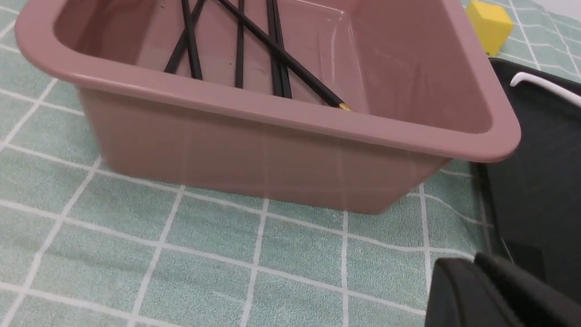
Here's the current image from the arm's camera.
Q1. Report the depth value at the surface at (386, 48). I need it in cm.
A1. I'd estimate 39.0 centimetres.

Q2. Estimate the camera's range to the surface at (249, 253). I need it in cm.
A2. It's 26.0 centimetres away.

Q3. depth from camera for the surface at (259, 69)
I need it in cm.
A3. Approximately 38.5 centimetres.

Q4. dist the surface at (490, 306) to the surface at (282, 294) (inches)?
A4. Roughly 6.4 inches in a straight line.

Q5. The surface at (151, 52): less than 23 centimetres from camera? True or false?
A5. False

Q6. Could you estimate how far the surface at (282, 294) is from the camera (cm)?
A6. About 24.9 centimetres.

